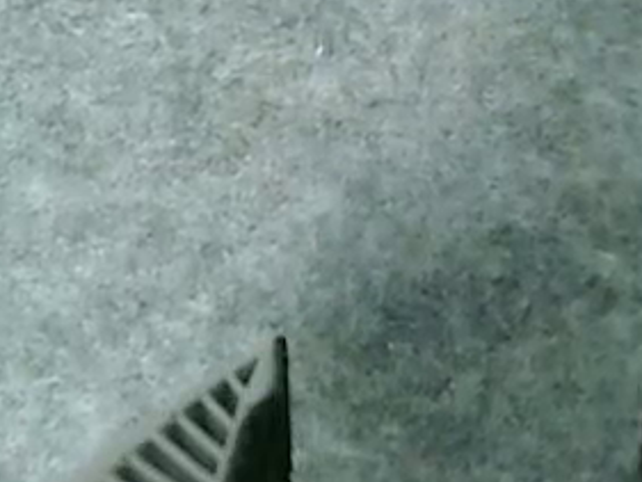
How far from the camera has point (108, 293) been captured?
168 mm

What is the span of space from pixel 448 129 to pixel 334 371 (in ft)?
0.137

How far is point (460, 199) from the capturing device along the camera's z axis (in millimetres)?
159

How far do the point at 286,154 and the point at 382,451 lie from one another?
1.91 inches

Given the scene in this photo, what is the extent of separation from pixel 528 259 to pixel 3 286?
85 mm

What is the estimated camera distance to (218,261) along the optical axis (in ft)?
0.538

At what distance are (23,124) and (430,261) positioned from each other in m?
0.073

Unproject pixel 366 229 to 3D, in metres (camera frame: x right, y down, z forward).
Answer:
(0.007, -0.002, 0.160)

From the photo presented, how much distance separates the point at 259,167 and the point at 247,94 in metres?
0.013

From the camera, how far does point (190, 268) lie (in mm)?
165

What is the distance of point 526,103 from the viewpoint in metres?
0.159

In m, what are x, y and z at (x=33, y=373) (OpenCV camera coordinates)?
(-0.047, 0.021, 0.173)

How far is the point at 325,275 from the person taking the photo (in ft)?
0.525

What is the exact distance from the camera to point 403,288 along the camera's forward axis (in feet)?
0.519

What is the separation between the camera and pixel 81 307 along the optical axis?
0.173m

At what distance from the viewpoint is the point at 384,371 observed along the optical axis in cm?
15.6

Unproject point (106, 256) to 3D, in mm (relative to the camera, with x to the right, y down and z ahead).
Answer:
(-34, 2, 169)
